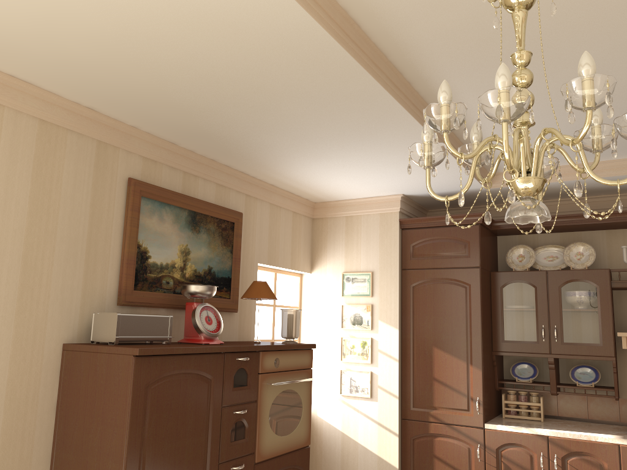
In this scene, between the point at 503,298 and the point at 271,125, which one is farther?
the point at 503,298

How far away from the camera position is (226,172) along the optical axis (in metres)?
3.64

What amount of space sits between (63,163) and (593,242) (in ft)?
12.0

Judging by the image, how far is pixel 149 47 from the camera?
6.84ft

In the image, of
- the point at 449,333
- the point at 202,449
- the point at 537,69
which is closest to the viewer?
the point at 537,69

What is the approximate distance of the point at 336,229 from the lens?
4.53 metres

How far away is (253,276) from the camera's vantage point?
387 cm

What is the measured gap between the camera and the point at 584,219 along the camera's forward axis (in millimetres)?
3882

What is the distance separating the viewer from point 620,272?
13.1 feet

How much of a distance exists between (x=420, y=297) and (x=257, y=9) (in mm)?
2787

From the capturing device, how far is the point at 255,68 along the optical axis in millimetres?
2235

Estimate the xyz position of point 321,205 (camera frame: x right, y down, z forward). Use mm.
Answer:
(70, -252, 4606)

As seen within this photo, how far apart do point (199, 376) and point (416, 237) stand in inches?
85.1

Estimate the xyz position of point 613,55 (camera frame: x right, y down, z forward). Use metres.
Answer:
(1.24, -0.74, 2.25)

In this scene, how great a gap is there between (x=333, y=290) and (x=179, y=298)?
1589 mm

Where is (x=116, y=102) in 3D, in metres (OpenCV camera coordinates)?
(-0.95, -0.64, 2.62)

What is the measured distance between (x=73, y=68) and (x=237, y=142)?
1.05 m

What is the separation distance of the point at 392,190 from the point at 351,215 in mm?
492

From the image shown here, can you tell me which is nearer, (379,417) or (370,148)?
(370,148)

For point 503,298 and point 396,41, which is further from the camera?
point 503,298

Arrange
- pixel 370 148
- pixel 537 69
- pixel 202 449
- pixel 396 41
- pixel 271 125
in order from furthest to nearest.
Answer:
pixel 370 148, pixel 271 125, pixel 202 449, pixel 537 69, pixel 396 41

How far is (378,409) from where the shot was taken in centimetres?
410

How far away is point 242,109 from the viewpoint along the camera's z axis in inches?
105
